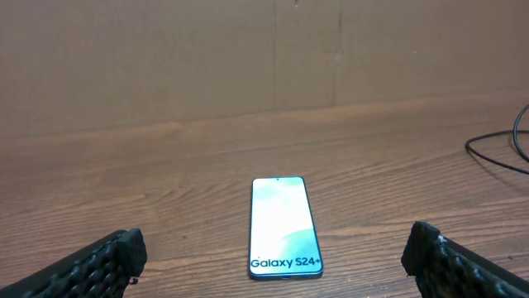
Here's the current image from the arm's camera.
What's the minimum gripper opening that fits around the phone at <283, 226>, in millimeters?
75 millimeters or so.

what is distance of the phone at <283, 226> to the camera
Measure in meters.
Roughly 0.316 meters.

